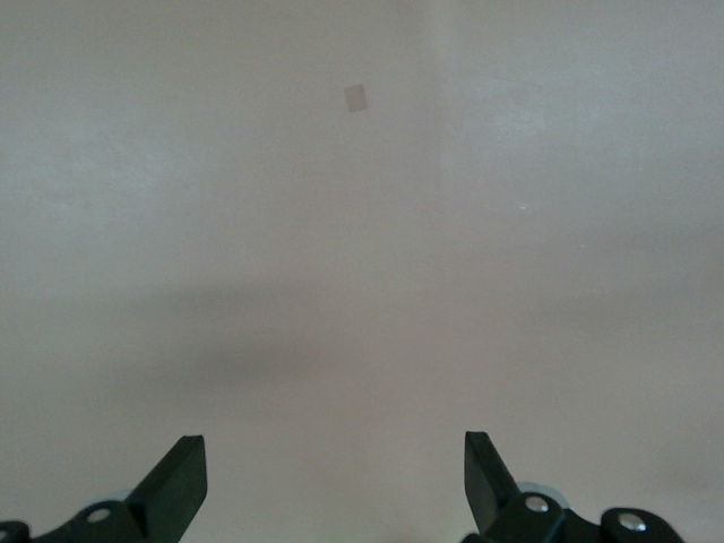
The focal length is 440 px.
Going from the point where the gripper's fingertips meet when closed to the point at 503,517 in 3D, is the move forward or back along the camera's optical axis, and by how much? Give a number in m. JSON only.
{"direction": "back", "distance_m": 0.058}

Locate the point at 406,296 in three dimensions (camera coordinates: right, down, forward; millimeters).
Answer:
(53, 27, 571)

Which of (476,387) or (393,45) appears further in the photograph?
(476,387)

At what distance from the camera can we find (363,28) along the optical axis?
51.1 centimetres

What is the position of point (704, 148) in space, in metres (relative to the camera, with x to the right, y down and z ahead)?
(0.415, -0.157, 0.533)

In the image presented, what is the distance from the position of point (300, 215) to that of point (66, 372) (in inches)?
15.36

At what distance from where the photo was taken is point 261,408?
602 mm

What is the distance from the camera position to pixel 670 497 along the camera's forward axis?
62.3 cm

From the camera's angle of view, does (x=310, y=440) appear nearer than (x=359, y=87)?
No

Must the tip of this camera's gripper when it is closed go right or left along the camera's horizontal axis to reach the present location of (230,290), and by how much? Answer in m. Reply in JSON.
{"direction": "left", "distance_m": 0.166}

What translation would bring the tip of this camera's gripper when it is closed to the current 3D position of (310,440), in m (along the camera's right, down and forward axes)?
(-0.066, 0.167, 0.447)

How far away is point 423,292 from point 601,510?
41.8cm

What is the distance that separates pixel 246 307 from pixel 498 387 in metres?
0.355

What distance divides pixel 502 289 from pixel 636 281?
174 millimetres

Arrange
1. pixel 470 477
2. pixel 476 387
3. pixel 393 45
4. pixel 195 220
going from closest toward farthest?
pixel 470 477 < pixel 393 45 < pixel 195 220 < pixel 476 387

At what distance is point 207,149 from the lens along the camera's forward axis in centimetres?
53.8

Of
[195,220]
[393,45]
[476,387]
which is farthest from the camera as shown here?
[476,387]

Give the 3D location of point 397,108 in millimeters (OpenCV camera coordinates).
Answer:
(39, -203, 527)

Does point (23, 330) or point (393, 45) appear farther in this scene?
point (23, 330)

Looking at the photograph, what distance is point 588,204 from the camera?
1.793 feet

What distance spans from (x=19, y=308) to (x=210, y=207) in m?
0.296

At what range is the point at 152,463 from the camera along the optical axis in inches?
24.37

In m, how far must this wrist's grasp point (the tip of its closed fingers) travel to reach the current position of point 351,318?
0.413

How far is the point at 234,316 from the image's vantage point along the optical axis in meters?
0.578

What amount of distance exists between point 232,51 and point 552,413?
0.622 m

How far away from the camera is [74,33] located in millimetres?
514

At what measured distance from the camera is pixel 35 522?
2.088ft
